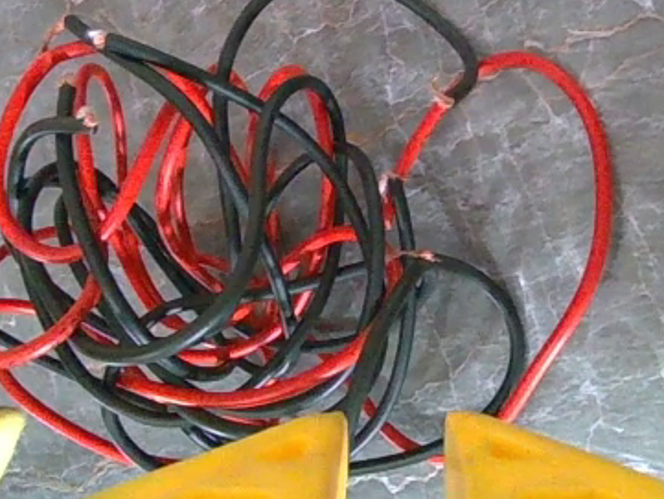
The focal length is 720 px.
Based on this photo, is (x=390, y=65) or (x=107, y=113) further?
(x=107, y=113)

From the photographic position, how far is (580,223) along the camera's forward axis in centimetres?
14.8

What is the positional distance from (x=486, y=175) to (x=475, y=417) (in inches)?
3.28

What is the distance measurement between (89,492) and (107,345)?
0.480 feet

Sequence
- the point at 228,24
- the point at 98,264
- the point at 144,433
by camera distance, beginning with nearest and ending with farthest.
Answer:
the point at 98,264 → the point at 228,24 → the point at 144,433

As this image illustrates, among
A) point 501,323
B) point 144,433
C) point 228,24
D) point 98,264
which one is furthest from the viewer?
point 144,433

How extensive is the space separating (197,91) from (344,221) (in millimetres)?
46

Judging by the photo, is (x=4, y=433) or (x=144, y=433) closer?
(x=4, y=433)

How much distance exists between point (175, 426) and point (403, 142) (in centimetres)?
8.2

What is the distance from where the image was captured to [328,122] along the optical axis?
0.170m

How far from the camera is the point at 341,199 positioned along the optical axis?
6.55 inches

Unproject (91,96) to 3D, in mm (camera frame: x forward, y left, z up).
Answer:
(247, 81, 52)

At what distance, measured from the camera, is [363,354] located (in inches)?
5.63

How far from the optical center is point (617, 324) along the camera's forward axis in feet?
0.478

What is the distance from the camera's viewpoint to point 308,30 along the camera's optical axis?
0.618ft

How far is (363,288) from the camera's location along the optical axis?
0.577 ft

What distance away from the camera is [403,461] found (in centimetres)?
16.9

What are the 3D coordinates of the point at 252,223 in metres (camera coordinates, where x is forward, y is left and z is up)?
(0.140, 0.015, 0.005)

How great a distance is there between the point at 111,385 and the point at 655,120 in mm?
126

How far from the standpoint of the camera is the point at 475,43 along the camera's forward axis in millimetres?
159

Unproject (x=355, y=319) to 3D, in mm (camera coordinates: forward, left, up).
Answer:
(178, -6, -17)

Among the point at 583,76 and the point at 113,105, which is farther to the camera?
the point at 113,105

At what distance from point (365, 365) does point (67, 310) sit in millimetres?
63
